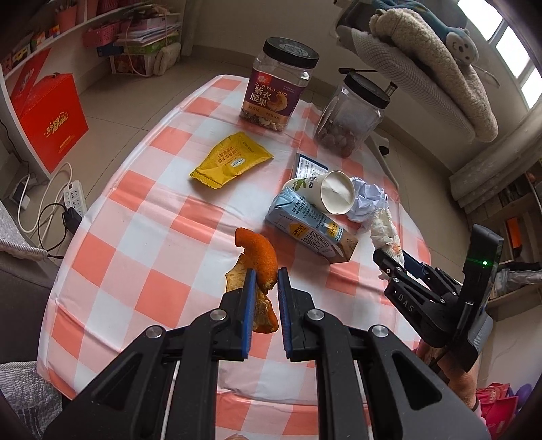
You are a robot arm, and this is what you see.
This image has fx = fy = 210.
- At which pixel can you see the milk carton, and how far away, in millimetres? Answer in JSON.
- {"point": [310, 230], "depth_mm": 254}
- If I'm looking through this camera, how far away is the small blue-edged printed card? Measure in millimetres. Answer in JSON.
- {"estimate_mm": 327}
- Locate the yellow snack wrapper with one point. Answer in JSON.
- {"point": [230, 159]}
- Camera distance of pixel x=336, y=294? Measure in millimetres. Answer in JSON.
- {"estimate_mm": 271}
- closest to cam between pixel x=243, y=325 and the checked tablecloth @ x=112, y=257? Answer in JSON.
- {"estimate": "pixel x=243, y=325"}
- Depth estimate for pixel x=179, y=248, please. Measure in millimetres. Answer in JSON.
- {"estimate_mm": 241}
